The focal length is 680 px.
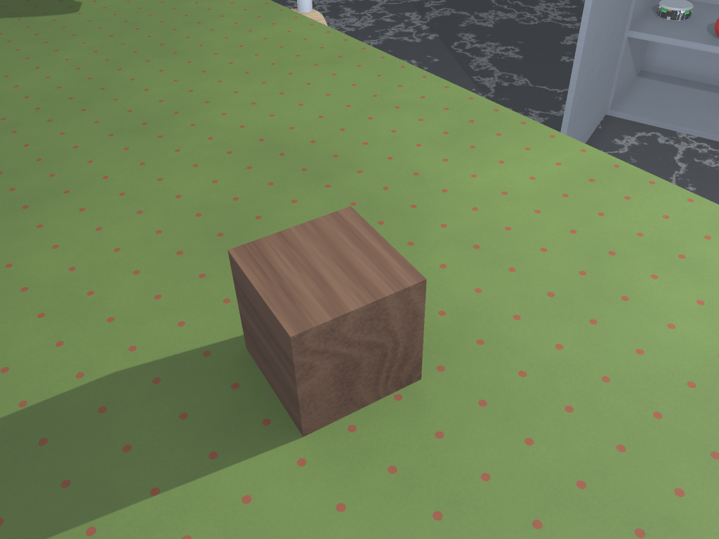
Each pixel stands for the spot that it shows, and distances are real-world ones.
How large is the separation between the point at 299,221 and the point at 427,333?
75 mm

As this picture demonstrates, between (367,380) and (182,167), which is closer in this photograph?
(367,380)

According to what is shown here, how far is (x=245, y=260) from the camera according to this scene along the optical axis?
179 mm

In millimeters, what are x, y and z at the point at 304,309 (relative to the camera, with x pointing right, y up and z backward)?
(-13, -10, -165)

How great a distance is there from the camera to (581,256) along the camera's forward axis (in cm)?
23.8

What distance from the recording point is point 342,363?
17.3cm

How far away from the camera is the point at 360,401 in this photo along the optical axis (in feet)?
0.614

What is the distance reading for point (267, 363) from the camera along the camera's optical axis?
0.189 metres

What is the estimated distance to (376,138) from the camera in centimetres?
30.5

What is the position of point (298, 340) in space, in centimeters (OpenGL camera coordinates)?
(-1.4, -1.7, -16.0)

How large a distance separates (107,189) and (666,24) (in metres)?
1.837

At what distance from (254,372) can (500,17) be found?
2.531m

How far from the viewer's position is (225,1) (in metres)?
0.450

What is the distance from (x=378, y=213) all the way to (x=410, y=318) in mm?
90

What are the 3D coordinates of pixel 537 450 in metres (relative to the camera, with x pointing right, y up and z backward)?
(0.047, -0.047, -0.177)

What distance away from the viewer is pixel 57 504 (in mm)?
169

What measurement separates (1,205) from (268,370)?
0.151m

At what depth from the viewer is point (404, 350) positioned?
0.184 m

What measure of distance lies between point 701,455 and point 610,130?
1.802 m

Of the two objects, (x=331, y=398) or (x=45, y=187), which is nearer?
(x=331, y=398)
